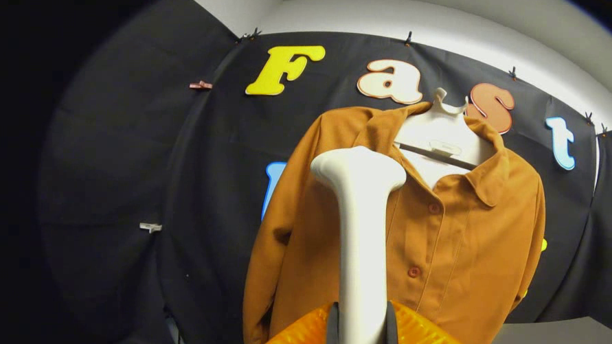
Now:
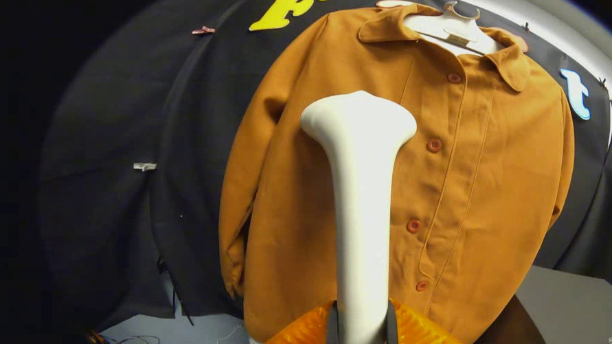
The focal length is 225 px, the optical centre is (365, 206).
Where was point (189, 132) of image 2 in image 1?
[193, 199]
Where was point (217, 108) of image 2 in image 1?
[219, 179]
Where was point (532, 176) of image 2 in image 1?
[497, 280]
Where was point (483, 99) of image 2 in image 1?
[458, 223]
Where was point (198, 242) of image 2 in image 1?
[204, 299]
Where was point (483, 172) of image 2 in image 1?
[453, 286]
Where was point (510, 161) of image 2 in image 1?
[477, 273]
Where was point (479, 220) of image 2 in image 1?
[448, 319]
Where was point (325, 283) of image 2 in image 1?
out of view
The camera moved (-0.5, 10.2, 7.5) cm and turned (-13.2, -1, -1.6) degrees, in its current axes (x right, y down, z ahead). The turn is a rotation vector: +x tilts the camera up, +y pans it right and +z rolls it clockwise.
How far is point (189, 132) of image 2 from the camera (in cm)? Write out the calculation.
In image 1: (193, 199)
Lens distortion: too large to triangulate
Estimated depth ≈ 59.6 cm
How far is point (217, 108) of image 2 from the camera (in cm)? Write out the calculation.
In image 1: (219, 179)
Lens distortion: too large to triangulate
Estimated depth ≈ 57.0 cm
